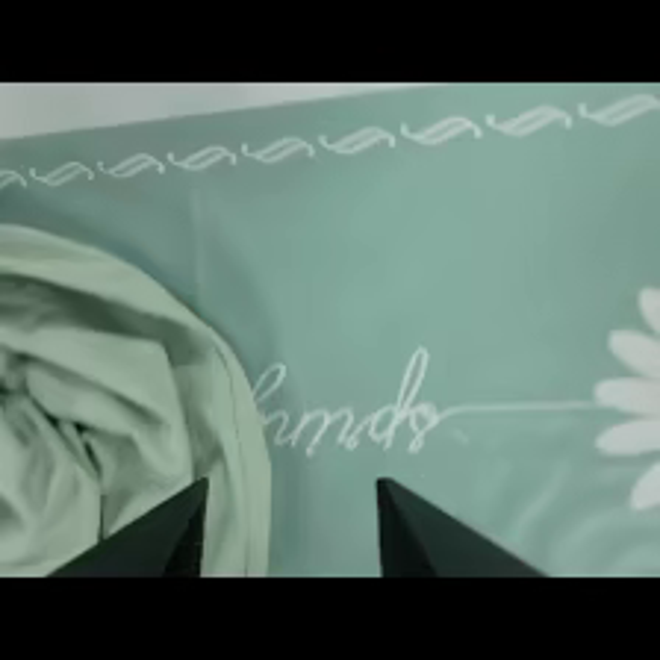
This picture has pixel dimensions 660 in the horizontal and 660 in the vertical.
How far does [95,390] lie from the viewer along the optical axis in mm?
332

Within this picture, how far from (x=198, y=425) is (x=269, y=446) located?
3.6 cm

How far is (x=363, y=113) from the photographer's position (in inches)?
11.88

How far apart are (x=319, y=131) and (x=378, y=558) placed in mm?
201

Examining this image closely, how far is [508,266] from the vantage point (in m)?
0.296

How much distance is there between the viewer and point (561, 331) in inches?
11.59

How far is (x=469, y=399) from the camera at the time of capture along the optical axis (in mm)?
305

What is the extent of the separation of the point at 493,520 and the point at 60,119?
280mm

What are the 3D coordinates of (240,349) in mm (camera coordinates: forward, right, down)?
(325, -22, -8)

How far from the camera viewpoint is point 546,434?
300mm

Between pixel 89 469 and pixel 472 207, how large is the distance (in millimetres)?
221

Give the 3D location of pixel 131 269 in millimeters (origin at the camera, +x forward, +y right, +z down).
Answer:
(325, -75, -47)

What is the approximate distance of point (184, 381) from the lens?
1.079ft

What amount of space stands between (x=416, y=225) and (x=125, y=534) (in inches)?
8.09

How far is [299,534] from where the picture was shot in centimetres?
32.9

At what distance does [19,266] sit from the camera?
32.7 cm

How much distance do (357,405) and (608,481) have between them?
0.114 metres

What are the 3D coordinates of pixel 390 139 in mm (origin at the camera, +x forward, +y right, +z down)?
(300, 46, -101)
